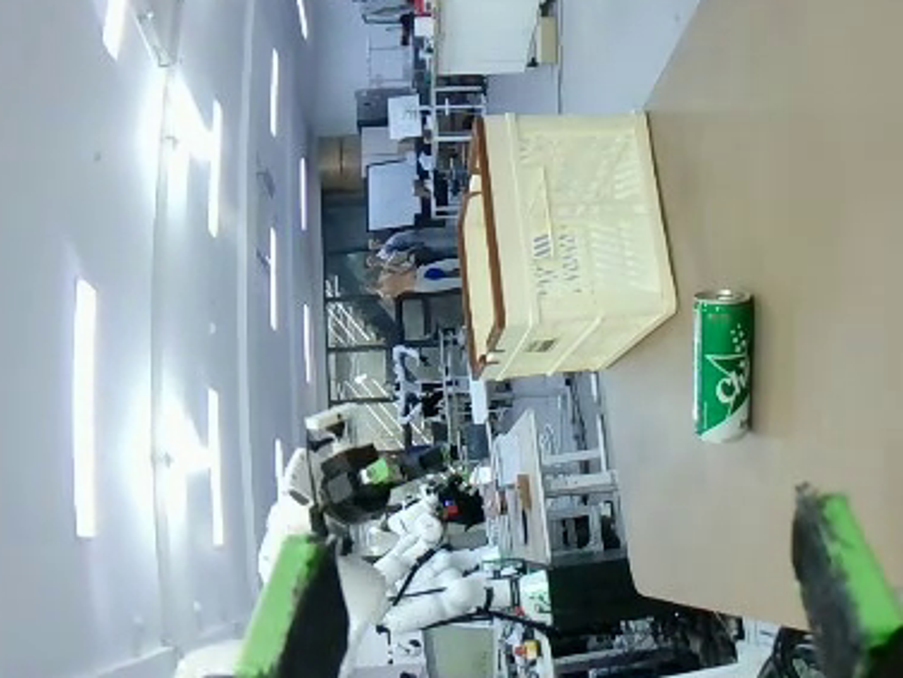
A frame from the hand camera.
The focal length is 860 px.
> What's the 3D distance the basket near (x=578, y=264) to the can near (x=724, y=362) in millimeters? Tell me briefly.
Close to 243 millimetres.
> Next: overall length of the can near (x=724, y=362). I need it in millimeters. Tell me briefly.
Maybe 141 millimetres.
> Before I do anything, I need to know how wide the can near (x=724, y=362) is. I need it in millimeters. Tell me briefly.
Maybe 55 millimetres.
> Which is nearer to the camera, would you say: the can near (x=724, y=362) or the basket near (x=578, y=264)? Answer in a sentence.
It's the can.
